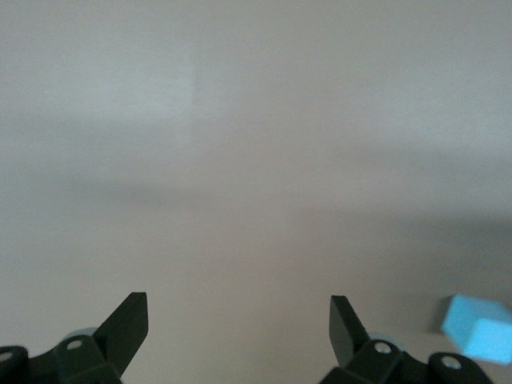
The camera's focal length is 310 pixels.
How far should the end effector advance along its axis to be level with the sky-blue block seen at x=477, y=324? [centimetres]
22.1 cm
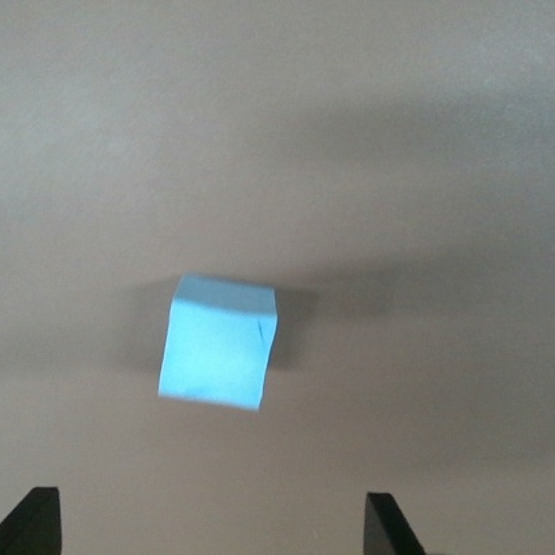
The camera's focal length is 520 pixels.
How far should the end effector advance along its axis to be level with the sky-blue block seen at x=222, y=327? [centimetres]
13.7 cm
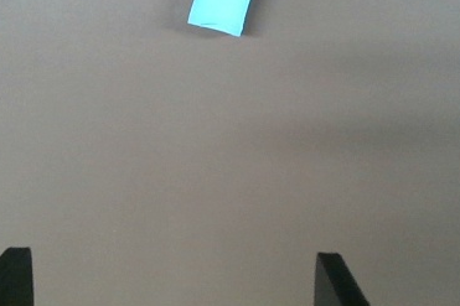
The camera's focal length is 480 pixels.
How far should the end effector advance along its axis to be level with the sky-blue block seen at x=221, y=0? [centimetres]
38.7 cm
